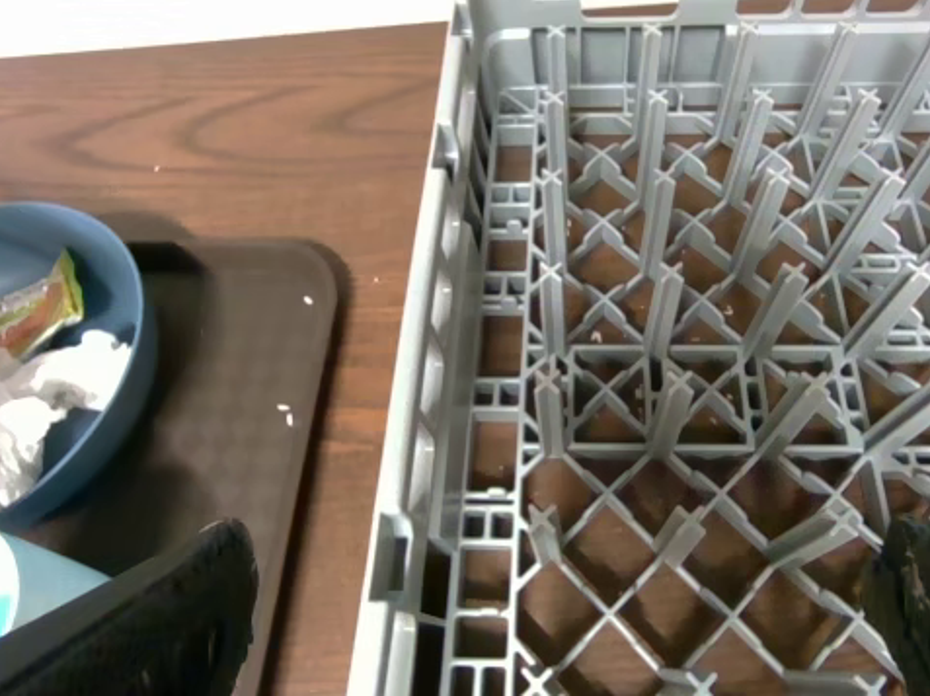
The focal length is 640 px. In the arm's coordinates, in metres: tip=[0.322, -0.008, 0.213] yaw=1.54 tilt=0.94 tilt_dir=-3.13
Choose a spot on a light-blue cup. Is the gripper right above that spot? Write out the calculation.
Light-blue cup: pixel (6, 580)
Where the gripper would land: (579, 656)
Gap right in the image: about -0.211 m
Gap up in the image: about 0.020 m
Image right, in the arm's axes = (cos(yaw), sin(yaw)) = (cos(1.54), sin(1.54)) = (0.031, 1.000)
Image up, in the arm's axes = (-sin(yaw), cos(yaw)) = (-1.000, 0.031)
Move = gap right * image right + gap up * image up = -0.211 * (0.031, 1.000) + 0.020 * (-1.000, 0.031) = (-0.027, -0.210) m
New position = tip + move = (0.322, -0.008) + (-0.027, -0.210) = (0.295, -0.218) m
Distance to move = sqrt((-0.027)^2 + (-0.210)^2) = 0.212 m
Lined up (within 0.02 m)? 0.212 >= 0.02, so no
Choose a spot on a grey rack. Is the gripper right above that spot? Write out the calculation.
Grey rack: pixel (796, 279)
Where the gripper would land: (579, 656)
Gap right in the image: about 0.096 m
Gap up in the image: about 0.140 m
Image right, in the arm's axes = (cos(yaw), sin(yaw)) = (cos(1.54), sin(1.54)) = (0.031, 1.000)
Image up, in the arm's axes = (-sin(yaw), cos(yaw)) = (-1.000, 0.031)
Move = gap right * image right + gap up * image up = 0.096 * (0.031, 1.000) + 0.140 * (-1.000, 0.031) = (-0.137, 0.100) m
New position = tip + move = (0.322, -0.008) + (-0.137, 0.100) = (0.185, 0.092) m
Distance to move = sqrt((-0.137)^2 + 0.100^2) = 0.170 m
Lined up (within 0.02 m)? 0.170 >= 0.02, so no
